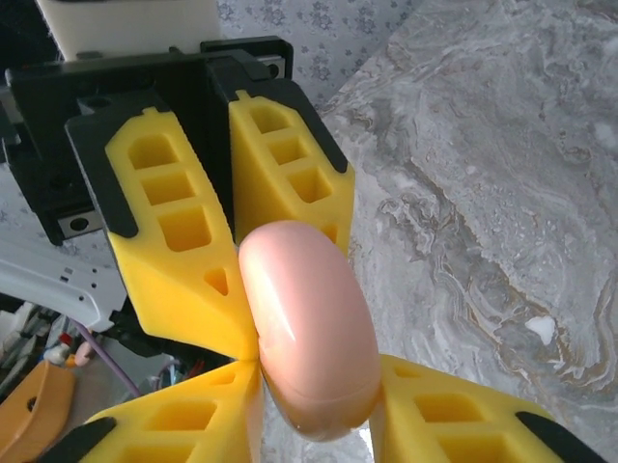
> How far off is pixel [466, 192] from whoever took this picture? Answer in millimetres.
Around 385mm
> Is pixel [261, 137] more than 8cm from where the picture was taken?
Yes
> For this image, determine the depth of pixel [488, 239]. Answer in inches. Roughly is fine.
Around 14in
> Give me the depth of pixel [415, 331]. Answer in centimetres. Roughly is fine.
Around 34cm
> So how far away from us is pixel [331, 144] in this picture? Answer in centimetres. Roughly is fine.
Around 11cm
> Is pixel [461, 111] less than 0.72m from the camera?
Yes
